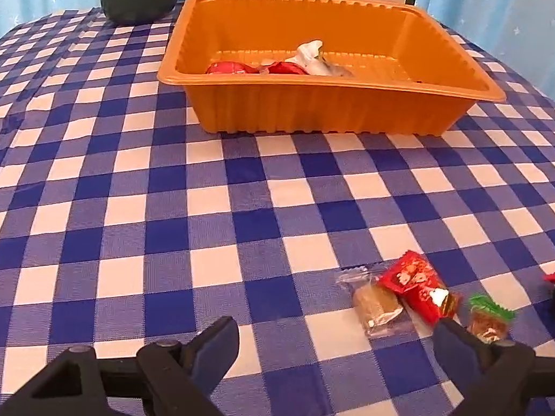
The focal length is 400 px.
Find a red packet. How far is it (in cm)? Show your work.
Location: (411, 277)
Edge pixels: (393, 264), (454, 313)
Span in the image = sqrt((454 - 393)**2 + (313 - 264)**2) = 78 px
Actual span ~ 4.4 cm
Depth = focal length * actual span / span in the image = 400 * 4.4 / 78 = 22.6 cm
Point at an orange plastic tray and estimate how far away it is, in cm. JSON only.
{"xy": [400, 88], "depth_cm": 27.6}
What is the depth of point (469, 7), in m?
0.777
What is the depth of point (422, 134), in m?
0.347
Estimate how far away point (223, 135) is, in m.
0.303
